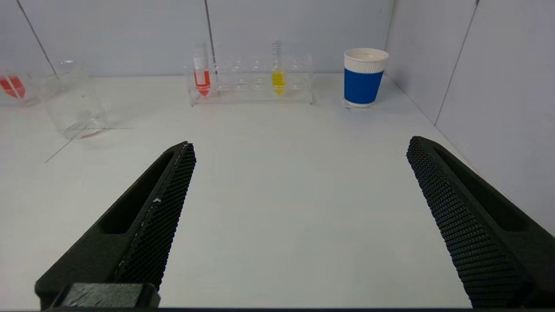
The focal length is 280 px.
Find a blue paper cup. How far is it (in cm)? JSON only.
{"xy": [365, 60], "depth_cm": 47.0}
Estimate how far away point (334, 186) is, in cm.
34.7
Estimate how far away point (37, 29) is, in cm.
62.9
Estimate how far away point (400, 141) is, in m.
0.432
